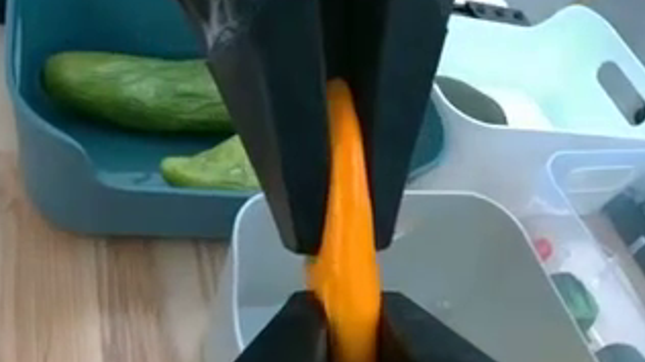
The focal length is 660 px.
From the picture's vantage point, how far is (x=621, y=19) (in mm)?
3091

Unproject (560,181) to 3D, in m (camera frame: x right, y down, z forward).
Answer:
(0.147, 0.001, 0.420)

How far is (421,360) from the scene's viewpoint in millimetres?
79

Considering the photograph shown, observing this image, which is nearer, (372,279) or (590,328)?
(372,279)

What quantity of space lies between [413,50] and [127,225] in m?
0.228

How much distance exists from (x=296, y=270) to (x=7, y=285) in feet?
0.421

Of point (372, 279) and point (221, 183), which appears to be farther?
point (221, 183)

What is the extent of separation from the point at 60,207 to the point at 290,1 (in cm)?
22.9

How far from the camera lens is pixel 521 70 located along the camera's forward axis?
0.532m

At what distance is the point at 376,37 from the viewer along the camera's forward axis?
103 mm

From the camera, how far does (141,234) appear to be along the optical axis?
0.311 metres

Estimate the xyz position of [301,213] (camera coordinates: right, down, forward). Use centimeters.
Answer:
(-0.3, 0.5, 10.2)

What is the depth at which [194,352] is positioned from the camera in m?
0.292

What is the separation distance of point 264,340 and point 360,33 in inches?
2.02

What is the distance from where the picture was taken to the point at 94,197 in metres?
0.280

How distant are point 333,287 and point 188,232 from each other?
0.745ft

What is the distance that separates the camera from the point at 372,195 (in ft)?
0.348

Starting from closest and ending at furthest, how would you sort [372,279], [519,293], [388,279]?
[372,279] → [519,293] → [388,279]

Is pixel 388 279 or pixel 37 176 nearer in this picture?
pixel 37 176

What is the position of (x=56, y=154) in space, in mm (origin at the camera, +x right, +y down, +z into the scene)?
(-108, -11, 263)

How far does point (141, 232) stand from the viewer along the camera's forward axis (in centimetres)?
30.9

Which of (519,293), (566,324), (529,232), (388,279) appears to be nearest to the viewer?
(566,324)

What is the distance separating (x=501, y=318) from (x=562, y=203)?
16.6 centimetres
